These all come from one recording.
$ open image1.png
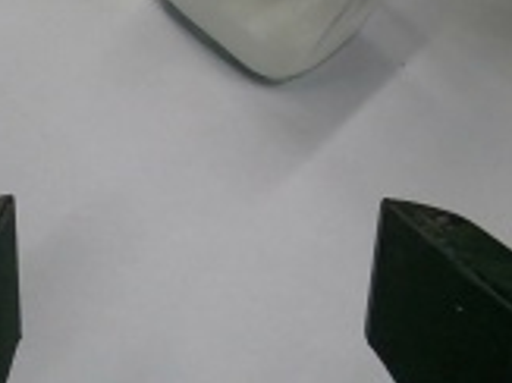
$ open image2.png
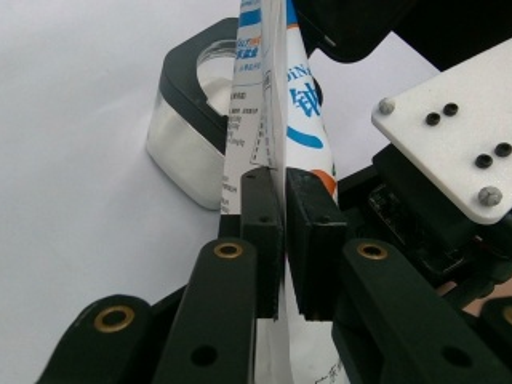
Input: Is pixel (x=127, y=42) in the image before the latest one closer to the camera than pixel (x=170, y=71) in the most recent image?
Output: No.
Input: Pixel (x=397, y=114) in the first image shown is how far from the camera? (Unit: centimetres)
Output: 28.4
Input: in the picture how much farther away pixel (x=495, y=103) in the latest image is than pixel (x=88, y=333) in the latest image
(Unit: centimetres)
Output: 6.4
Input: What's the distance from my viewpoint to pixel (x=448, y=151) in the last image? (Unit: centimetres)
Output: 11.4
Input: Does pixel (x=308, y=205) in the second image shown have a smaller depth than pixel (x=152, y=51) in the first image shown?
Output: Yes.
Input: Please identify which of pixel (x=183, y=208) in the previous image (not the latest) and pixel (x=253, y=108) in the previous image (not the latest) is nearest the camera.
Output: pixel (x=183, y=208) in the previous image (not the latest)
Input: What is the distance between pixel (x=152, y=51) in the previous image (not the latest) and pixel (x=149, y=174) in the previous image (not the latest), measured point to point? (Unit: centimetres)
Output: 5.7
